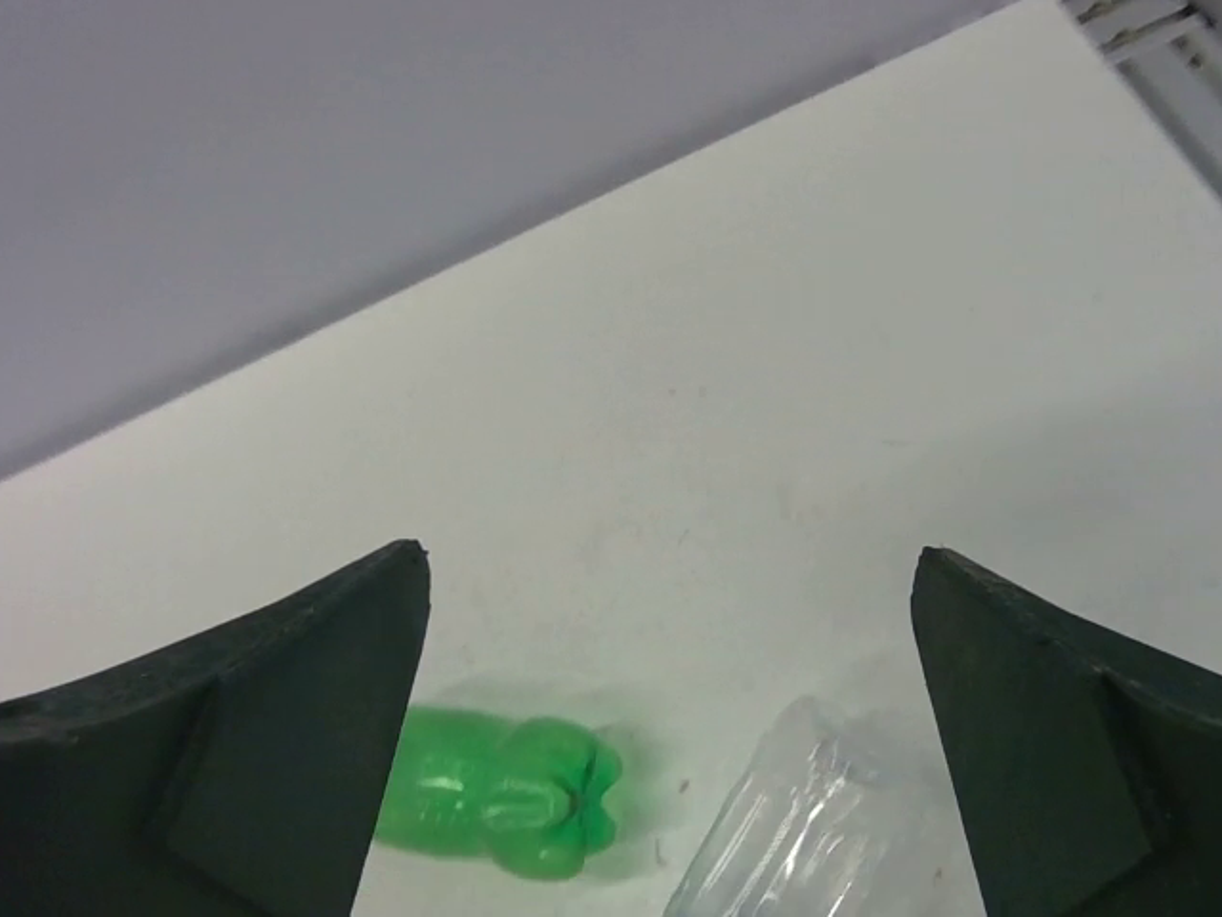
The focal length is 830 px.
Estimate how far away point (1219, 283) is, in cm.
36.2
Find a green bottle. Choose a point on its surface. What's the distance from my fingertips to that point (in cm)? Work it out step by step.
Where the fingertips would meet: pixel (668, 559), depth: about 14.9 cm
Green bottle: pixel (497, 782), depth: about 32.6 cm
Ahead = object depth - fingertip depth = 32.6 - 14.9 = 17.7 cm
Right of the fingertips: about -7.1 cm
Down from the fingertips: about 11.0 cm
Straight-line distance = sqrt(ahead^2 + right^2 + down^2) = sqrt(17.7^2 + (-7.1)^2 + 11.0^2) = 22.0 cm
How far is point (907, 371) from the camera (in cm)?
40.0
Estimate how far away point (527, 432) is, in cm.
47.1
